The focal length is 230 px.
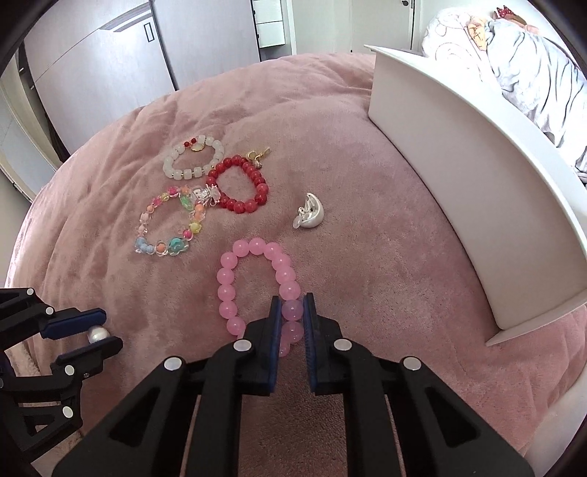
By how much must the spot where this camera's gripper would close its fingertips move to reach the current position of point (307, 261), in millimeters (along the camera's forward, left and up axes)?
(18, -8, 25)

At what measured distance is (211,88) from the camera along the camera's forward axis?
0.979ft

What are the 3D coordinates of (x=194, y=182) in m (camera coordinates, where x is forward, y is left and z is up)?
(0.199, 0.096, 0.060)

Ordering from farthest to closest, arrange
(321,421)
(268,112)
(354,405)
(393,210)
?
(268,112) > (393,210) > (321,421) > (354,405)

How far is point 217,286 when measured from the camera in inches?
5.60

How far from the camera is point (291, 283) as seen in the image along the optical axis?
13.6cm

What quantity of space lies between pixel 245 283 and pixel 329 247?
60mm

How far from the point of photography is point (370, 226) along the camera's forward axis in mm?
156

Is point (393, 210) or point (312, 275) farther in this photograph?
point (393, 210)

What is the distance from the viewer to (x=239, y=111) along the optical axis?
0.851 ft

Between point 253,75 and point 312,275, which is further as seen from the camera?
point 253,75

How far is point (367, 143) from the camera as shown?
0.676 feet

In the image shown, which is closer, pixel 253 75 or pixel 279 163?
pixel 279 163

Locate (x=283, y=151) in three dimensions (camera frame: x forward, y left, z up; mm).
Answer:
(203, 9, 88)

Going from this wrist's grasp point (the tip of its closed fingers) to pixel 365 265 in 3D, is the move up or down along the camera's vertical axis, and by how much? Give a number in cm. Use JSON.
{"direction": "up", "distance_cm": 2.2}

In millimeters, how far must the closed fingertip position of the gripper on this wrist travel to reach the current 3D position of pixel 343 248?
51

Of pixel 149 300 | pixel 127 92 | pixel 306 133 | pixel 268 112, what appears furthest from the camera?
pixel 127 92

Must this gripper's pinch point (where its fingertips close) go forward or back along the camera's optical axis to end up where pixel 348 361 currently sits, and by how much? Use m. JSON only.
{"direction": "back", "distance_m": 0.059}

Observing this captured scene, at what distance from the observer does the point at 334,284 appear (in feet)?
0.451

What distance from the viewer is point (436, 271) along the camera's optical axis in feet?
0.443

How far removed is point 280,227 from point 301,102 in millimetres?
201

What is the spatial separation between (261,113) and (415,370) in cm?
29.5

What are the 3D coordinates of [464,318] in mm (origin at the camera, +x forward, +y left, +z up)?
(115, -117, -51)

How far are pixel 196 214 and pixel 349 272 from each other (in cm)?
12.4

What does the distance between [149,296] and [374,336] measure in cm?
15.3

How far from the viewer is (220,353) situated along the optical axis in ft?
0.240

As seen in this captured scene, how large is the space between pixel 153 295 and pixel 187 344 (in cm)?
4.6
